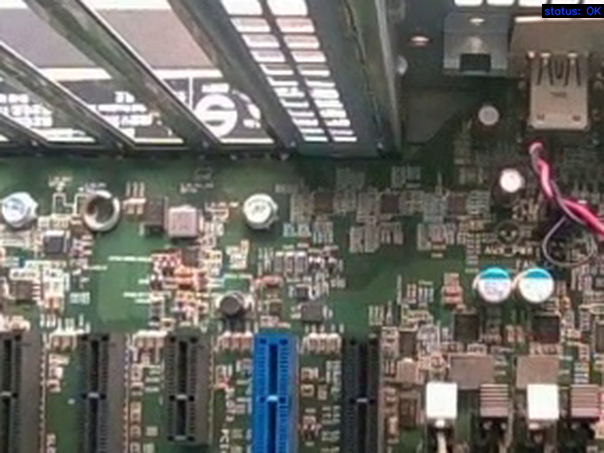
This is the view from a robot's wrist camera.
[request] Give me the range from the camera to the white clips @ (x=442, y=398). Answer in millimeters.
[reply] 176 mm from the camera.
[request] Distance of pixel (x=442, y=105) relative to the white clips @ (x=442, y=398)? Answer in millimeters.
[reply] About 71 mm apart.
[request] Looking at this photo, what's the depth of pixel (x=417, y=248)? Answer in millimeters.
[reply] 201 mm, roughly.
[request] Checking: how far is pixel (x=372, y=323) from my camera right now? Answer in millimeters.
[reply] Looks like 200 mm.
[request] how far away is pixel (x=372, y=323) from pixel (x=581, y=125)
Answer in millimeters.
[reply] Roughly 66 mm in a straight line.
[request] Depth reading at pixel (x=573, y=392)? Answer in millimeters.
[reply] Around 173 mm.
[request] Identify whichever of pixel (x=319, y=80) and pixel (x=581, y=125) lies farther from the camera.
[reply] Pixel (x=581, y=125), I'd say.
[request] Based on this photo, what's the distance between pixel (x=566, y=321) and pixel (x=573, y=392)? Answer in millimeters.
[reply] About 24 mm, straight-line.
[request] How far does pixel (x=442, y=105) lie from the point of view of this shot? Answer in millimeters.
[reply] I'd estimate 203 mm.
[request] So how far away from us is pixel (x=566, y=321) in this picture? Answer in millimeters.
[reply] Depth: 193 mm.
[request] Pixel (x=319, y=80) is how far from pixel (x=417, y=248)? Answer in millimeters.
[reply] Just about 62 mm.
